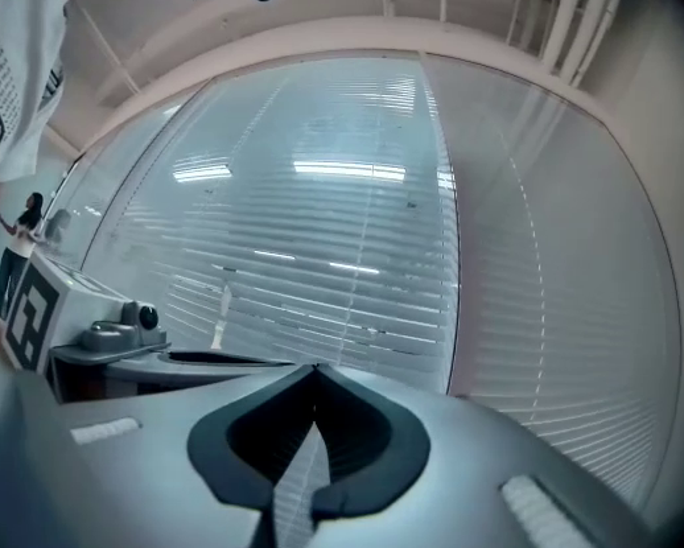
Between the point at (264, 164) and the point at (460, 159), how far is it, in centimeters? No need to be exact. 42 cm.
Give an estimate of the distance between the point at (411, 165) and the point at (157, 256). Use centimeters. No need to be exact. 57 cm.
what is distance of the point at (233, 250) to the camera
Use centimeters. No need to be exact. 32 cm.
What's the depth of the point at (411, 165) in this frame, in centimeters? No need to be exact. 36 cm.
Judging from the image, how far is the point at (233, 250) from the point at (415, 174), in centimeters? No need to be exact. 37 cm.
